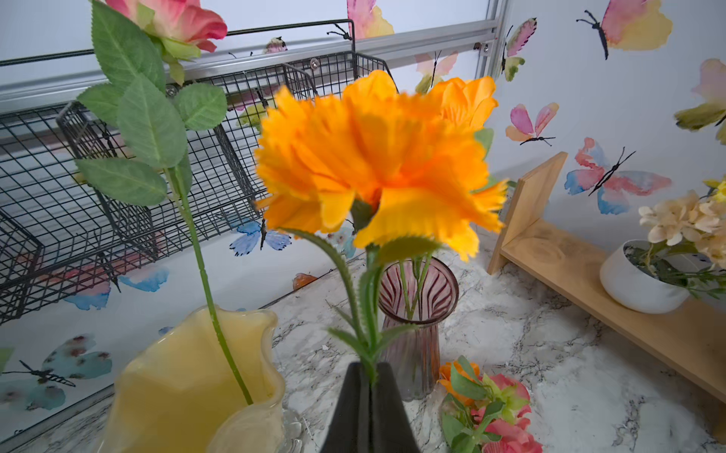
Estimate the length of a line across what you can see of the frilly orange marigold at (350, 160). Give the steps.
Physical size ≈ 6.3 cm
Edge pixels: (255, 155), (488, 169)
Size in pixels = √((488 - 255)² + (169 - 155)²) = 233 px
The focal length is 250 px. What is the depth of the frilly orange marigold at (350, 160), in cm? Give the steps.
Distance from the camera = focal length × physical size / size in pixels = 250 × 6.3 / 233 = 6.8 cm
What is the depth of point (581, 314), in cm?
49.1
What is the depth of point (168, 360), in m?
0.242
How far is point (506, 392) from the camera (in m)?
0.326
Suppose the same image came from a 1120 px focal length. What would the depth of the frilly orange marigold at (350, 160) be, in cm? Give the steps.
Distance from the camera = focal length × physical size / size in pixels = 1120 × 6.3 / 233 = 30.3 cm
